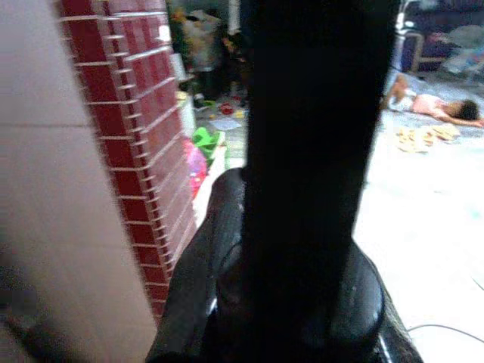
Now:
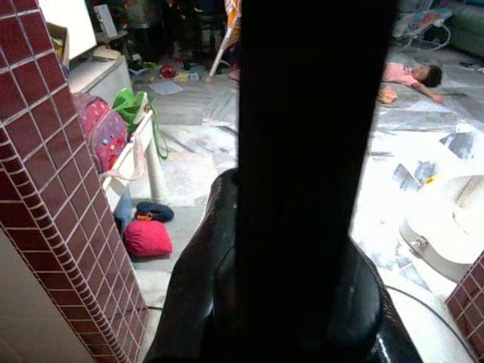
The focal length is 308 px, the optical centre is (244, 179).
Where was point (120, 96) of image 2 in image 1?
[197, 134]
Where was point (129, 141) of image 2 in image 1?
[207, 174]
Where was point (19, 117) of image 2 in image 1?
[156, 158]
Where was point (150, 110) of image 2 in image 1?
[224, 147]
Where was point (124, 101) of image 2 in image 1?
[201, 139]
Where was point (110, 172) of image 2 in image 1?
[194, 200]
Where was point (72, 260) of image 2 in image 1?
hidden
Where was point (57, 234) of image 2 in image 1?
[169, 253]
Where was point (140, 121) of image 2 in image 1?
[215, 156]
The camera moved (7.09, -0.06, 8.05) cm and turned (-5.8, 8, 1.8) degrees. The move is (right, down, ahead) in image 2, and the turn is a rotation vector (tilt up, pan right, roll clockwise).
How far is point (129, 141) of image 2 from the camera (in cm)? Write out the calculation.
Match in image 1: (207, 174)
Lens distortion: small
Corrected for the turn = (207, 174) rotated by (5.8, -8, -1.8) degrees = (161, 144)
Disparity in x = 161 - 129 = 32 px
Pixels from centre = 161 - 244 = -83 px
Depth = (focal length · move right - pixels from centre · move ahead) / disparity = (308 · 7.09 - (-83) · 8.05) / 32 = (2183.72 - (-668.15)) / 32 = 2851.87 / 32 = 89.1 cm
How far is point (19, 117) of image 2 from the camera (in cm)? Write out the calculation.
Match in image 1: (156, 158)
Lens distortion: small
Corrected for the turn = (156, 158) rotated by (5.8, -8, -1.8) degrees = (105, 128)
Disparity in x = 105 - 19 = 86 px
Pixels from centre = 105 - 244 = -139 px
Depth = (focal length · move right - pixels from centre · move ahead) / disparity = (308 · 7.09 - (-139) · 8.05) / 86 = (2183.72 - (-1118.95)) / 86 = 3302.67 / 86 = 38.4 cm
